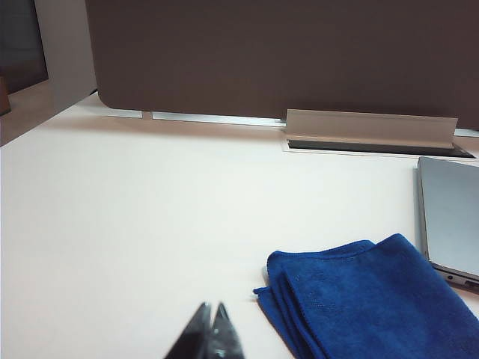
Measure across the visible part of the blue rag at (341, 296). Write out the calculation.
True size ≈ 17.4 cm
Opposite edges: (257, 296), (458, 296)
Size in pixels = 458 − 257 = 201 px
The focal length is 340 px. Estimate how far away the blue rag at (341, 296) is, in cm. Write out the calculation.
Depth = focal length × true size / size in pixels = 340 × 17.4 / 201 = 29.4 cm
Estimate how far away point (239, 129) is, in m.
0.758
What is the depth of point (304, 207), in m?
0.468
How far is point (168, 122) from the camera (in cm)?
77.3
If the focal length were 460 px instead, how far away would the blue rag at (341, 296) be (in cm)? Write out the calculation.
Depth = focal length × true size / size in pixels = 460 × 17.4 / 201 = 39.8 cm
